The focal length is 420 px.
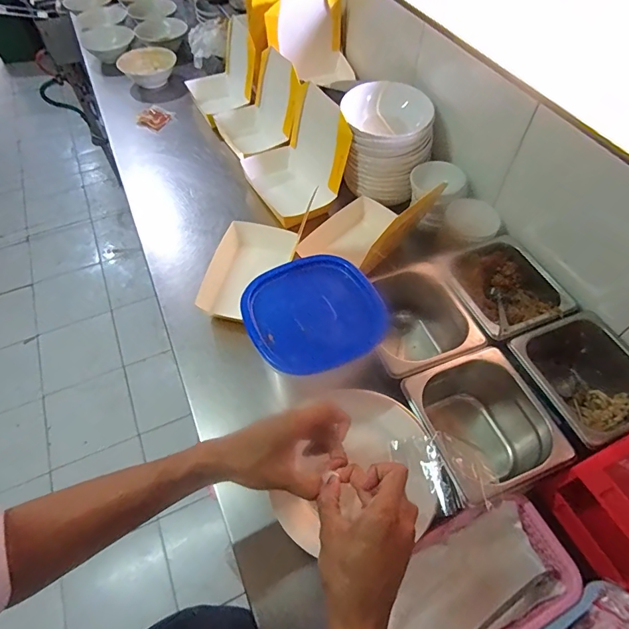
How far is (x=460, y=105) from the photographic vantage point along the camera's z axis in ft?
2.62

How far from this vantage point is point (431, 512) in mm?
469

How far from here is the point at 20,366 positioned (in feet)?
5.29

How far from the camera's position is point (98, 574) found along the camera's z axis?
4.004ft

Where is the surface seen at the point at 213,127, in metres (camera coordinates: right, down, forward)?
(-0.250, -0.461, 1.034)

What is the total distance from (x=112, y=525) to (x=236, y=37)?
3.574 feet

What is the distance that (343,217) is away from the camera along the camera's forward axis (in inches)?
32.04

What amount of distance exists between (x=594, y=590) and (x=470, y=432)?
0.23 m

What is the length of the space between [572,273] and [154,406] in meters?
1.29

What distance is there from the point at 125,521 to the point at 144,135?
0.95 m

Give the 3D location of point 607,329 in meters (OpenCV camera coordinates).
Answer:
(0.423, 0.022, 0.606)

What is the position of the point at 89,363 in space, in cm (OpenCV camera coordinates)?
(-85.7, 18.9, 160.0)

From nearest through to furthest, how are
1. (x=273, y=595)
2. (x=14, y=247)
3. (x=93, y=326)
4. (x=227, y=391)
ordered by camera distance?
(x=273, y=595) < (x=227, y=391) < (x=93, y=326) < (x=14, y=247)

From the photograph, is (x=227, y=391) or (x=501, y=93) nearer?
(x=227, y=391)

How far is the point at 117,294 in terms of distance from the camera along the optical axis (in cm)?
179.5

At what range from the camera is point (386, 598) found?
13.59 inches

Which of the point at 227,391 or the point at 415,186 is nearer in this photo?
the point at 227,391

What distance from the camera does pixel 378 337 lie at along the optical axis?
1.639 feet

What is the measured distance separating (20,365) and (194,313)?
128.9 cm

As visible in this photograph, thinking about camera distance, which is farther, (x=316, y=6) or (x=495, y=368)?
(x=316, y=6)

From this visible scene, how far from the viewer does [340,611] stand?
0.33m

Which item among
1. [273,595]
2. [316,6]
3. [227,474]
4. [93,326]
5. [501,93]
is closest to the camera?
[227,474]

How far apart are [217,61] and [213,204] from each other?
0.55m
